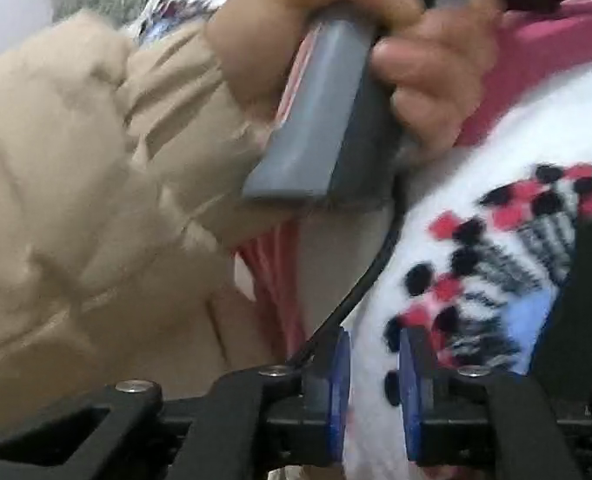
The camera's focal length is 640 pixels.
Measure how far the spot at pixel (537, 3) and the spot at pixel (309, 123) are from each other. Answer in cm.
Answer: 14.0
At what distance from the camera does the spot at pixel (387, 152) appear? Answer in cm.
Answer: 20.7
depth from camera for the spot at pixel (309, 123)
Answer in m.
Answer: 0.194
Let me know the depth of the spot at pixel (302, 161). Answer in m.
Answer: 0.192
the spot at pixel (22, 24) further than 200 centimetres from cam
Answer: No
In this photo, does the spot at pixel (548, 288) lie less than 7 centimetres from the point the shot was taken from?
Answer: No
